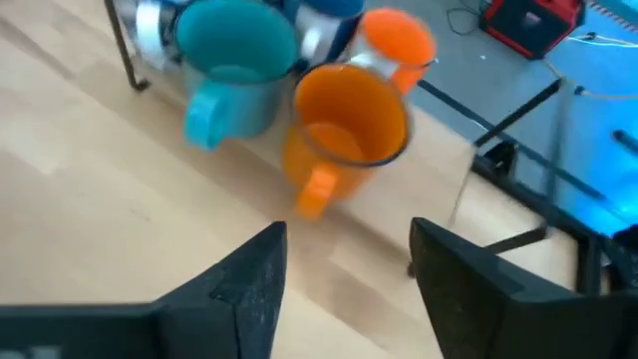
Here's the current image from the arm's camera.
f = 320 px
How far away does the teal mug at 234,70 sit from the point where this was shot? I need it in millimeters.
326 mm.
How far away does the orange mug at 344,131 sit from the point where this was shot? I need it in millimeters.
329 mm.
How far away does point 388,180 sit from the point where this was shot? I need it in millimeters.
366 mm.
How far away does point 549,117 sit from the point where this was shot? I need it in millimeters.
2049 mm.
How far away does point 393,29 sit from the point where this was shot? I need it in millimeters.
332 mm.
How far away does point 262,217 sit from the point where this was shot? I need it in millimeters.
353 mm.
